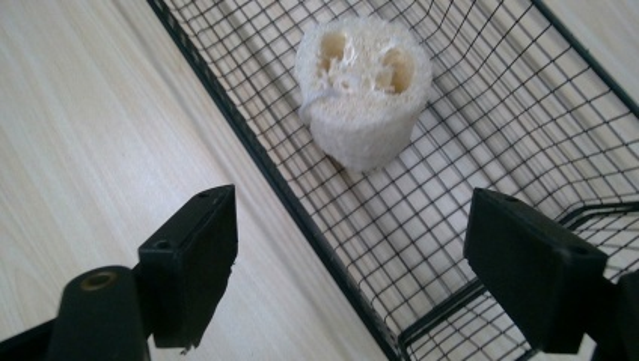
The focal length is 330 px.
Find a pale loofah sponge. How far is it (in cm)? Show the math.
Position in the image: (362, 63)
Opposite edges: (302, 94), (427, 94)
Size in the image = 427 − 302 = 125 px
Actual size ≈ 5.4 cm
Distance = focal length × actual size ÷ size in the image = 330 × 5.4 ÷ 125 = 14.3 cm
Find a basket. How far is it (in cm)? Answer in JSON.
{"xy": [526, 131], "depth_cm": 21.3}
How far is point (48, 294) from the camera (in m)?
0.221
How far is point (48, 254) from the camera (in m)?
0.225
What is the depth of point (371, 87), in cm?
14.0
